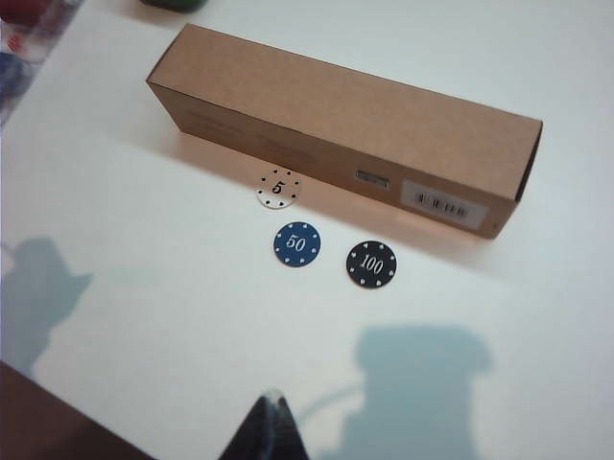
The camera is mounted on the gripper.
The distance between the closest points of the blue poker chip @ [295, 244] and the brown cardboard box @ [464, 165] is 37 mm.
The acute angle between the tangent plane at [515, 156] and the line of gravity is 89°.
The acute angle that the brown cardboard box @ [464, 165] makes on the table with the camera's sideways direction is 25°.
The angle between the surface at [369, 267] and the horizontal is 0°.
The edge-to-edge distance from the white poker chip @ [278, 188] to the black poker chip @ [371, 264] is 66 mm.
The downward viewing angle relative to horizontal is 68°.
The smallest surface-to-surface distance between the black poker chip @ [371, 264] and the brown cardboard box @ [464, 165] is 30 mm.
